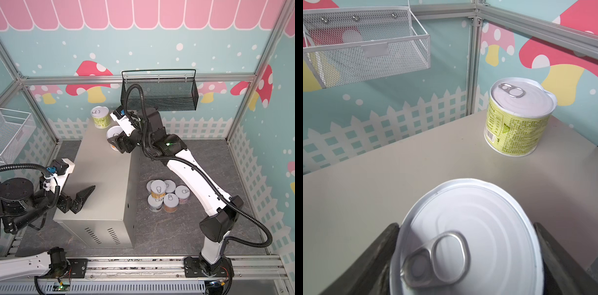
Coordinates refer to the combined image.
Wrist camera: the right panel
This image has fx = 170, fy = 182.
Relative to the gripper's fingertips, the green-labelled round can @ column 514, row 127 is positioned 55 millimeters to the right, 19 millimeters up and 102 millimeters forward.
